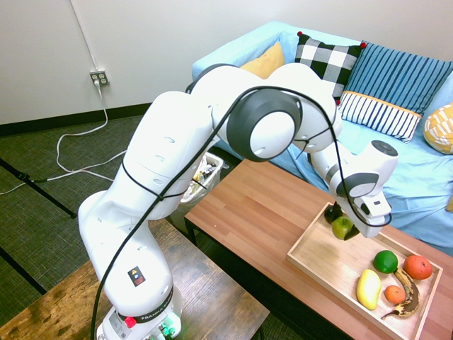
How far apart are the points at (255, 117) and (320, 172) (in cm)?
43.1
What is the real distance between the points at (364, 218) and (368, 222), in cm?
2.7
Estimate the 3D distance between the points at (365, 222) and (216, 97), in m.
0.584
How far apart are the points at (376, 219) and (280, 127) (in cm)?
52.5
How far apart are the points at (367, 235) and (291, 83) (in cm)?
53.4
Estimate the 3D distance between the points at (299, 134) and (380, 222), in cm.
42.3
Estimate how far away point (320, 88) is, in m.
0.461
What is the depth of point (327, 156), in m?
0.718
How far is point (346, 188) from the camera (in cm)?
67.0
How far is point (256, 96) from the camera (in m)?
0.381
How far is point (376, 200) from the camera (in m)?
0.748
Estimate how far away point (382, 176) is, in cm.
69.8
